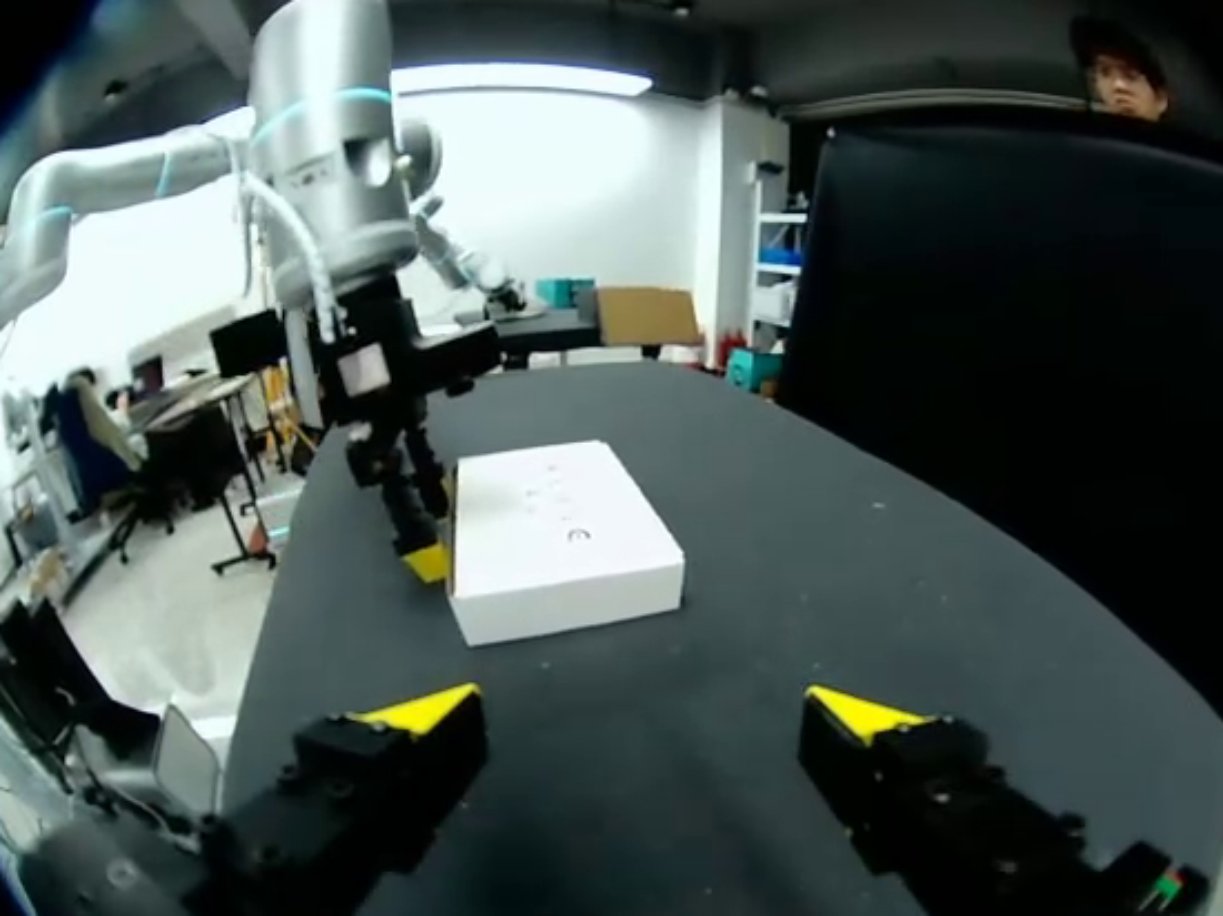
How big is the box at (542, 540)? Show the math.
Actual span ≈ 14.2 cm
Endpoints: (449, 555), (662, 522)
Apparent span = √((662 - 449)² + (555 - 522)²) = 216 px
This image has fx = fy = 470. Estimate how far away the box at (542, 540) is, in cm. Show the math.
Distance from the camera = focal length · actual span / apparent span = 470 · 14.2 / 216 = 30.9 cm
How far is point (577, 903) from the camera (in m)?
0.14
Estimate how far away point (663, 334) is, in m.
1.50
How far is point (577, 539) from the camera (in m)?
0.30
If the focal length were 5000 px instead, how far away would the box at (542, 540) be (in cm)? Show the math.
Distance from the camera = focal length · actual span / apparent span = 5000 · 14.2 / 216 = 328.7 cm
